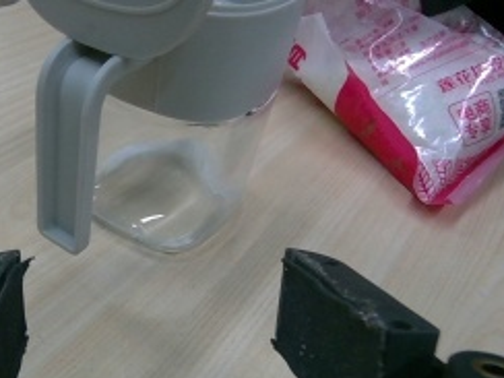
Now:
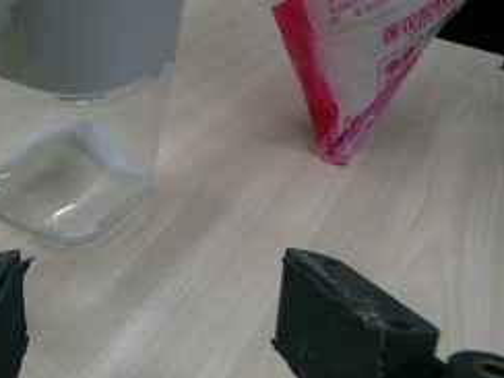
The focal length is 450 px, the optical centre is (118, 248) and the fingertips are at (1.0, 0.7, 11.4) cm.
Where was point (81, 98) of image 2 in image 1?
[196, 124]
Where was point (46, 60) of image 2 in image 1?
[176, 93]
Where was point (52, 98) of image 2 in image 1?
[172, 122]
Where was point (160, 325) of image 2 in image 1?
[257, 331]
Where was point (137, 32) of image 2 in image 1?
[253, 70]
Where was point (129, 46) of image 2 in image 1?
[244, 82]
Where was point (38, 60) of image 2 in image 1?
[169, 92]
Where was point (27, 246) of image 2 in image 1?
[131, 254]
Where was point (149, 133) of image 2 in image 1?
[245, 156]
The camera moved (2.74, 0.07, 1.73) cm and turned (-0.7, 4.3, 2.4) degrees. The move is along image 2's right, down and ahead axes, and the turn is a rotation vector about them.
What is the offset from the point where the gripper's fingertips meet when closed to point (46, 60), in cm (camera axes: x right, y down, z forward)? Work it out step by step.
Same point in image 1: (176, 93)
Lens distortion: small
With the camera's turn undone = (176, 93) rotated by (0.7, -4.3, -2.4) degrees = (135, 86)
Shift in x = 135 - 46 = 89 px
Pixels from centre = 135 - 118 = 17 px
Depth = (focal length × move right - pixels from centre × move ahead) / shift = (450 × 2.74 - 17 × 1.73) / 89 = (1233 - 29.41) / 89 = 1203.59 / 89 = 13.5 cm
Right of the camera = (x - centre x) × depth / focal length = (46 - 118) × 13.5 / 450 = -2.2 cm
Down from the camera = (y - centre y) × depth / focal length = (60 - 248) × 13.5 / 450 = -5.6 cm
Offset = (right, down, depth) - fingertips = (-2.2, -5.6, 13.5) - (1.0, 0.7, 11.4) = (-3.2, -6.3, 2.1) cm
Between the fingers? no
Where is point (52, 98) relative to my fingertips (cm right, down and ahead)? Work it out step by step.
Same point in image 1: (172, 122)
Lens distortion: small
With the camera's turn undone = (172, 122) rotated by (0.7, -4.3, -2.4) degrees = (133, 115)
Shift in x = 133 - 52 = 81 px
Pixels from centre = 133 - 118 = 15 px
Depth = (focal length × move right - pixels from centre × move ahead) / shift = (450 × 2.74 - 15 × 1.73) / 81 = (1233 - 25.95) / 81 = 1207.05 / 81 = 14.9 cm
Right of the camera = (x - centre x) × depth / focal length = (52 - 118) × 14.9 / 450 = -2.2 cm
Down from the camera = (y - centre y) × depth / focal length = (98 - 248) × 14.9 / 450 = -5.0 cm
Offset = (right, down, depth) - fingertips = (-2.2, -5.0, 14.9) - (1.0, 0.7, 11.4) = (-3.2, -5.7, 3.5) cm
Between the fingers? no
